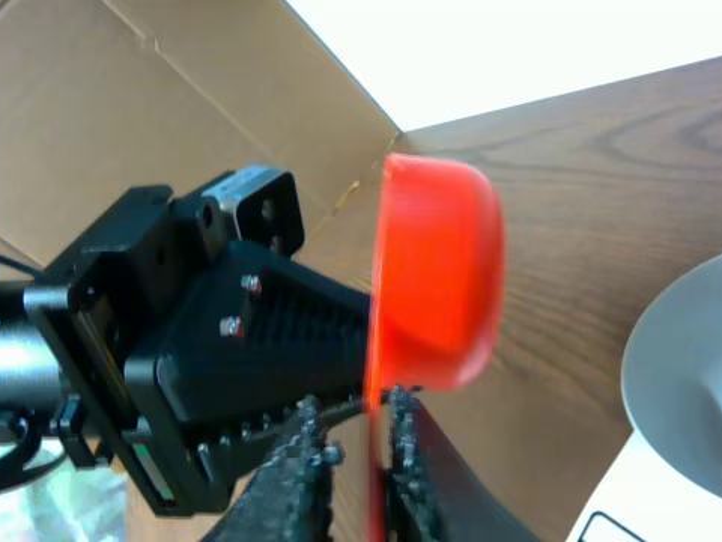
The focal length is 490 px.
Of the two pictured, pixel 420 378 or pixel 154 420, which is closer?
pixel 420 378

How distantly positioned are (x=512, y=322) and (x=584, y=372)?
0.086 meters

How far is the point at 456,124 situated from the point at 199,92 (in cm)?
44.4

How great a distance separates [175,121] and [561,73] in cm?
60.8

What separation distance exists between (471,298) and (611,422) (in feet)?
0.812

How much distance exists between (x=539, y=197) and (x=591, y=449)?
11.04 inches

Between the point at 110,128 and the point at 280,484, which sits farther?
the point at 110,128

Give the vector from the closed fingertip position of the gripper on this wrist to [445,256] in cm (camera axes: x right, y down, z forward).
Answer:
(2.1, -3.7, 0.8)

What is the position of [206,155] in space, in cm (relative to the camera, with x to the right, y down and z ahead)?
(-27.4, -20.5, 85.5)

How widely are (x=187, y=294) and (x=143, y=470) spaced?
5.7cm

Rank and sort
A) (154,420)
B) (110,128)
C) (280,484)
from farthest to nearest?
(110,128) → (154,420) → (280,484)

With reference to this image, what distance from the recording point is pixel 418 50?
2.442ft

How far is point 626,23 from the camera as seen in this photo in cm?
48.5

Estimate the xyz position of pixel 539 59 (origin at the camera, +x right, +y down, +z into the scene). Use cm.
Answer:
(21.6, -25.7, 59.7)

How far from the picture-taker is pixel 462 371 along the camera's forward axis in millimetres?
110

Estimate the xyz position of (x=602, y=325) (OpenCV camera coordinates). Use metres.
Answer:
(0.169, 0.038, 0.348)

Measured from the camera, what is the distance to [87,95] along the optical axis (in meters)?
0.763

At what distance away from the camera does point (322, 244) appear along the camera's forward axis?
876 millimetres

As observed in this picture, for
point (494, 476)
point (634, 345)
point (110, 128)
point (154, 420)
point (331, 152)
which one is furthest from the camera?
point (331, 152)

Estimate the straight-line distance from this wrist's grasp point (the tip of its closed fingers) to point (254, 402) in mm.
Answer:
46

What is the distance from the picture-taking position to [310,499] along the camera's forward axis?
0.221 ft

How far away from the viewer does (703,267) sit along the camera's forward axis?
8.77 inches

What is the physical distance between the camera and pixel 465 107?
2.556 feet

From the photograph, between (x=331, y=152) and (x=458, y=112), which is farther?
(x=331, y=152)

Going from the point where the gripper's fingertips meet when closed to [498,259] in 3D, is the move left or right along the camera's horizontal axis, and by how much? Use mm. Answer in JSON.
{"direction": "right", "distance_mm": 34}

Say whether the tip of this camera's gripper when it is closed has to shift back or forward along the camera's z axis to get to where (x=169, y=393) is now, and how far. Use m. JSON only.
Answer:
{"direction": "forward", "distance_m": 0.030}

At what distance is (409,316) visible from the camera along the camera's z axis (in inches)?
4.09
